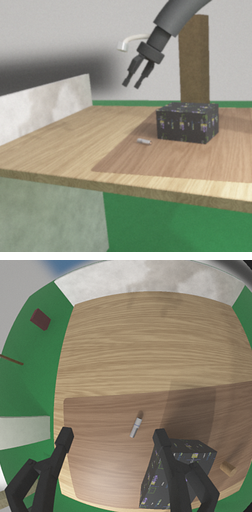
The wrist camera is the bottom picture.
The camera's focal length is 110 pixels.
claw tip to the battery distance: 0.168 m
